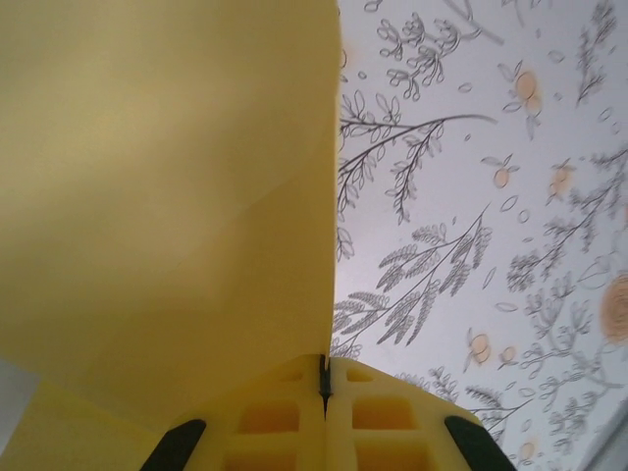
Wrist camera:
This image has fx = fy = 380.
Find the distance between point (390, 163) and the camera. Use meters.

0.142 meters

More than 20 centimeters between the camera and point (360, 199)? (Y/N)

N

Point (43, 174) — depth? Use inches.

3.7 inches

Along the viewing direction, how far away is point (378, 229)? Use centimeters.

14.2 centimeters

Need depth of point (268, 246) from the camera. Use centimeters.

12.4 centimeters

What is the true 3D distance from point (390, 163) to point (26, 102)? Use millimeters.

110 millimeters

